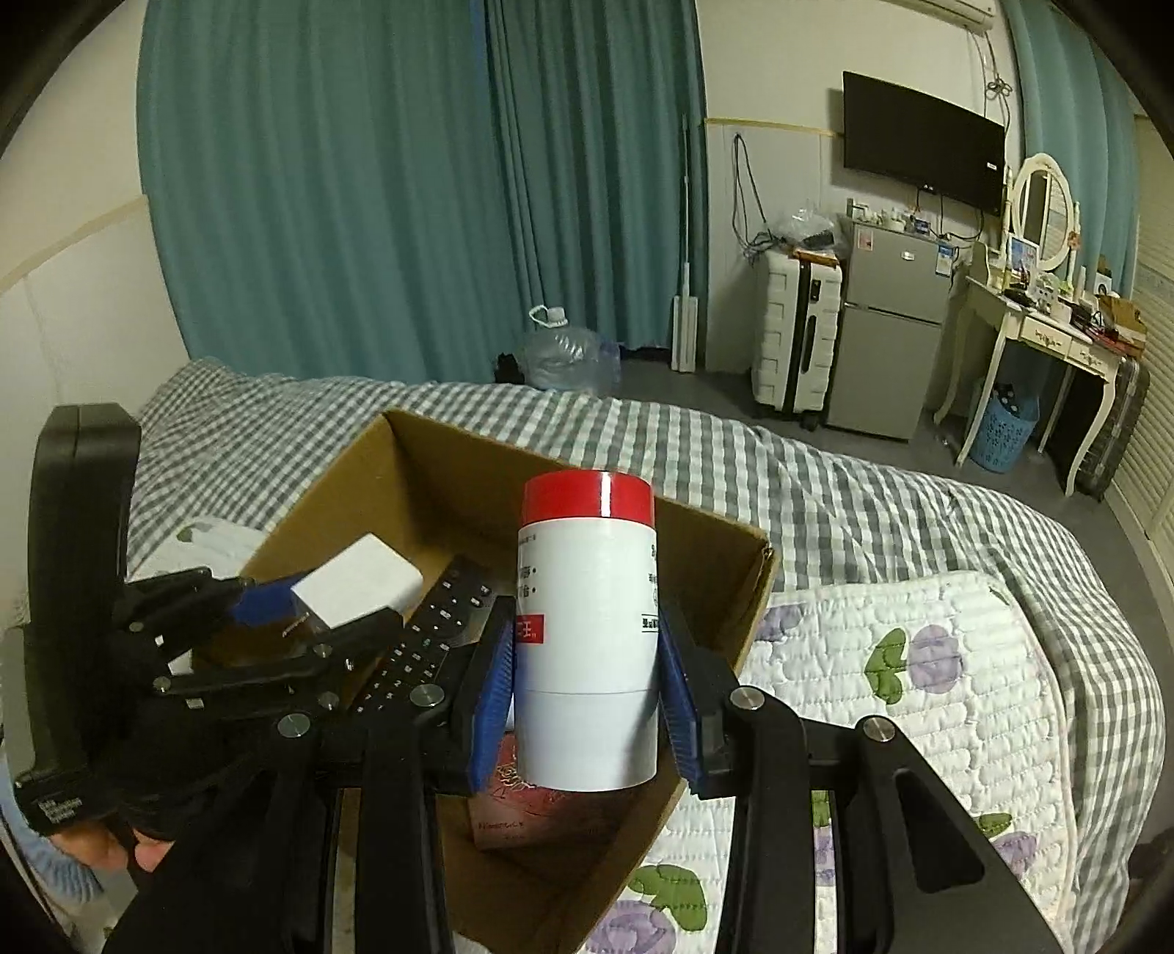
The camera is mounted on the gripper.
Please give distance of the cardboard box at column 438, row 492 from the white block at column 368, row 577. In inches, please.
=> approx 4.1 inches
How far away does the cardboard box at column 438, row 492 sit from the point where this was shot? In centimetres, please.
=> 27.7 centimetres from the camera.
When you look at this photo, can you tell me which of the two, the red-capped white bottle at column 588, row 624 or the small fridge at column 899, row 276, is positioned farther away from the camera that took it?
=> The small fridge is more distant.
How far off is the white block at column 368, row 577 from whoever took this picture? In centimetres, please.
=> I'd say 18.0 centimetres.
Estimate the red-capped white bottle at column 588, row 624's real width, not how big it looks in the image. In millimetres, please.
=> Around 32 millimetres across.
